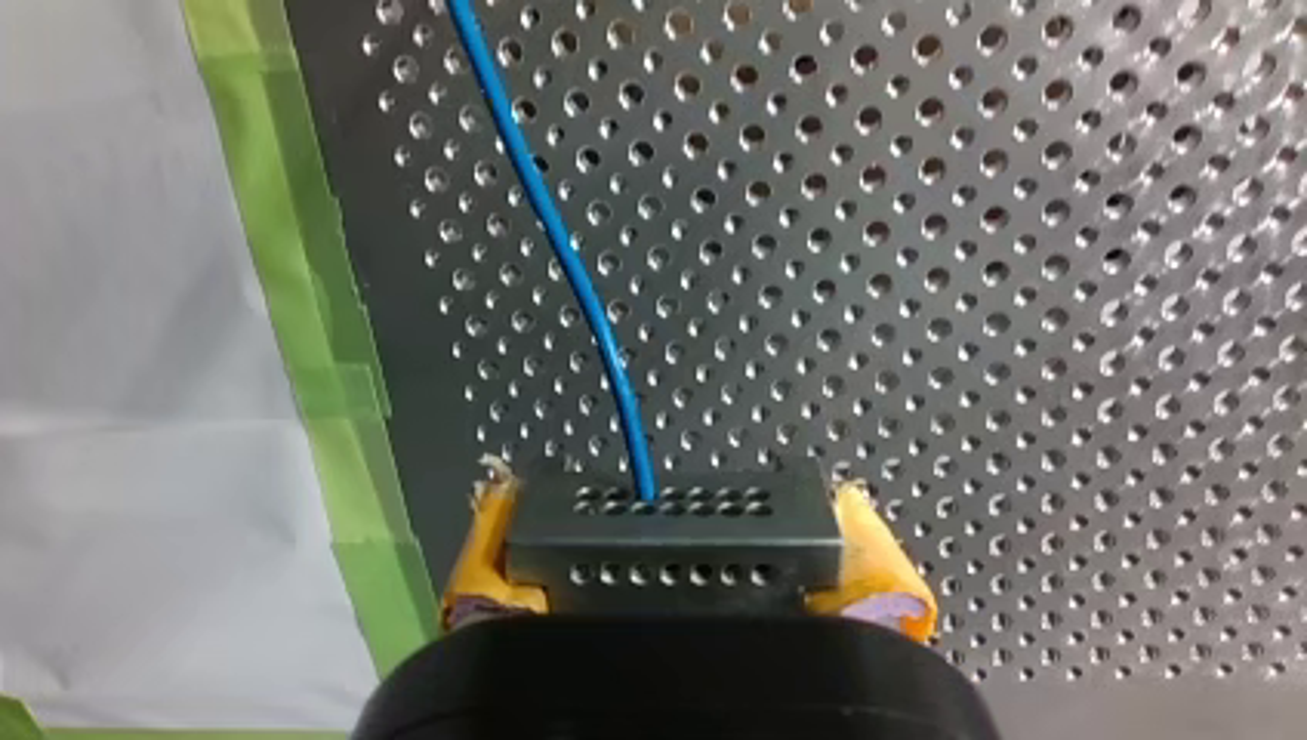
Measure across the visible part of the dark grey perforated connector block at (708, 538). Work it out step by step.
Physical span ≈ 4.2 cm
Edge pixels: (507, 538), (839, 538)
Span in pixels = 839 − 507 = 332 px
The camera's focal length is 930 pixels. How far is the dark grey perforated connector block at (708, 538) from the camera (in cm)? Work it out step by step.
Distance from the camera = focal length × physical span / span in pixels = 930 × 4.2 / 332 = 11.8 cm
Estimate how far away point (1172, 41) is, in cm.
29.3
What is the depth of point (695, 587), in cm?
11.5
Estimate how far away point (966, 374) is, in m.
0.35
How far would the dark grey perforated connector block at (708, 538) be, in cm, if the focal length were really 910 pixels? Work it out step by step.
Distance from the camera = focal length × physical span / span in pixels = 910 × 4.2 / 332 = 11.5 cm
